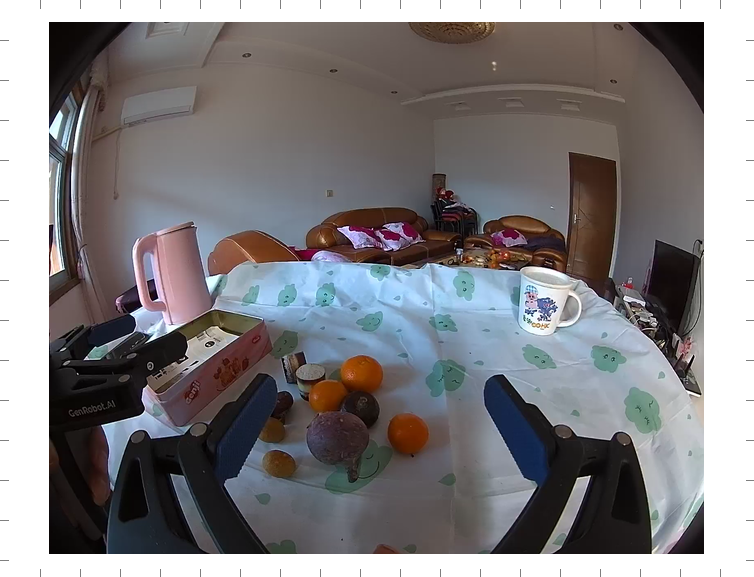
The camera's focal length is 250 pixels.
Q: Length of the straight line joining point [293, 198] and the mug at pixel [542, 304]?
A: 2.84 m
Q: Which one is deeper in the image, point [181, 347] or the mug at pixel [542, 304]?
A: The mug at pixel [542, 304]
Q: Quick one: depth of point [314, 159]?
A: 2.63 m
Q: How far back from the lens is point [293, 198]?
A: 2.59 m
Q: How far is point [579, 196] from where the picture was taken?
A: 2.85 m
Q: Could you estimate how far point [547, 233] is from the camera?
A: 3.12 m
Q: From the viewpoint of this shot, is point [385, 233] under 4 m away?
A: Yes
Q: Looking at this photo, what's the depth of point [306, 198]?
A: 2.71 m
